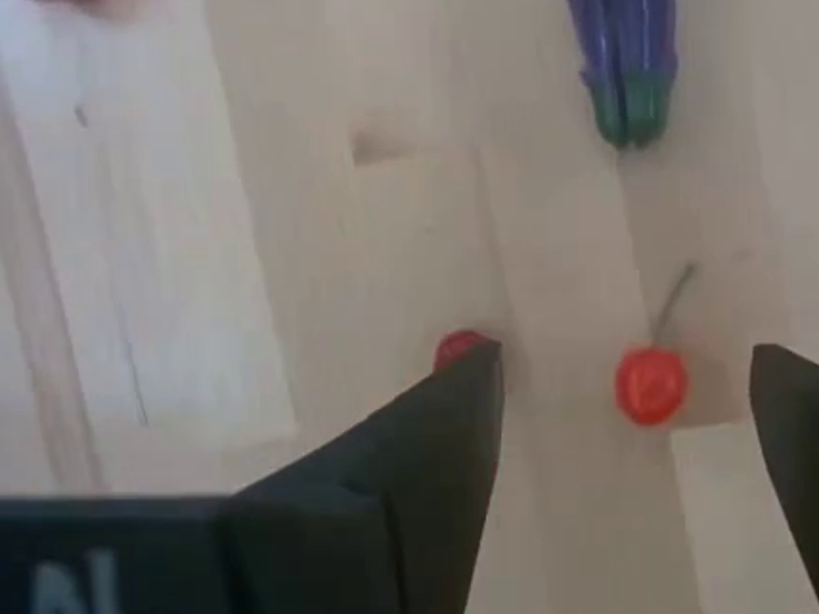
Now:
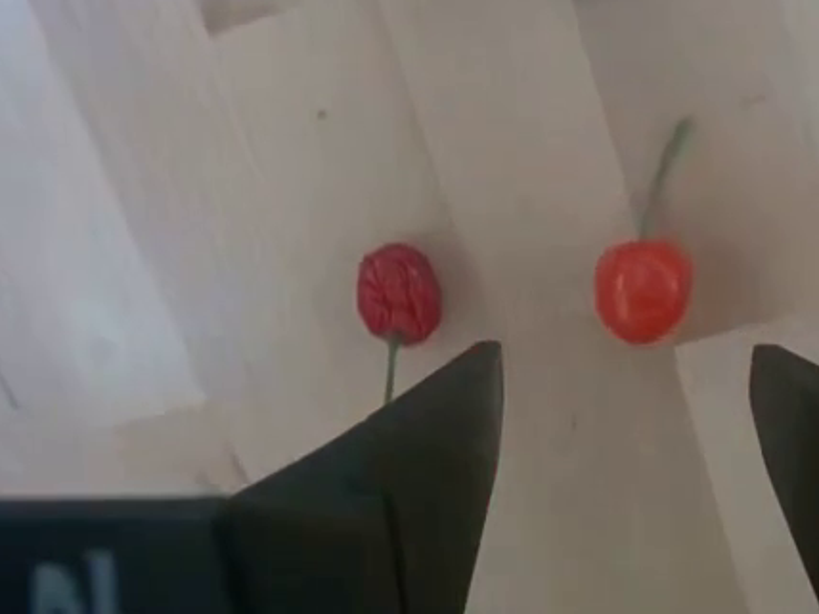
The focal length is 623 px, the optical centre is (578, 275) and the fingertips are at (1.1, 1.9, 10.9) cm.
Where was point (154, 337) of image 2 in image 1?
[265, 379]
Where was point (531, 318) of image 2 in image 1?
[563, 397]
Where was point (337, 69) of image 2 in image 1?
[444, 202]
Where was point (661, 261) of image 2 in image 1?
[666, 364]
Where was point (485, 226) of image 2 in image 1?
[538, 326]
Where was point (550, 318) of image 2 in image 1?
[578, 399]
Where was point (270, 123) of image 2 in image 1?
[388, 232]
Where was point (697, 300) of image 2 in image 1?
[690, 398]
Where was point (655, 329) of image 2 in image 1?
[657, 416]
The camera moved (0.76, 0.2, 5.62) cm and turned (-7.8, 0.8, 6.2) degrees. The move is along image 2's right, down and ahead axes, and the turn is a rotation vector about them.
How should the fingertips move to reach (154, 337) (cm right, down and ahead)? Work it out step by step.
Same point in image 1: (265, 379)
Lens distortion: small
Corrected for the turn = (265, 379) rotated by (7.8, -0.8, -6.2) degrees = (268, 327)
Parallax in x = 268 - 154 = 114 px
Pixels from centre = 268 - 578 = -310 px
Depth = (focal length · move right - pixels from centre · move ahead) / parallax = (623 · 0.76 - (-310) · 5.62) / 114 = (473.48 - (-1742.2)) / 114 = 2215.68 / 114 = 19.4 cm
Right of the camera ≈ -13.4 cm
Down from the camera ≈ 2.0 cm
Offset = (right, down, depth) - fingertips = (-13.4, 2.0, 19.4) - (1.1, 1.9, 10.9) = (-14.5, 0.1, 8.5) cm
Is that point where the fingertips would close? no
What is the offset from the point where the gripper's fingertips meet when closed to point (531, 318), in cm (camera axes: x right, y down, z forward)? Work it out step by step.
Same point in image 1: (563, 397)
Lens distortion: small
Corrected for the turn = (563, 397) rotated by (7.8, -0.8, -6.2) degrees = (563, 312)
Parallax in x = 563 - 531 = 32 px
Pixels from centre = 563 - 578 = -15 px
Depth = (focal length · move right - pixels from centre · move ahead) / parallax = (623 · 0.76 - (-15) · 5.62) / 32 = (473.48 - (-84.3)) / 32 = 557.78 / 32 = 17.4 cm
Right of the camera = (x - centre x) · depth / focal length = (531 - 578) · 17.4 / 623 = -1.3 cm
Down from the camera = (y - centre y) · depth / focal length = (318 - 275) · 17.4 / 623 = 1.2 cm
Offset = (right, down, depth) - fingertips = (-1.3, 1.2, 17.4) - (1.1, 1.9, 10.9) = (-2.4, -0.7, 6.5) cm
Is that point where the fingertips would close? no
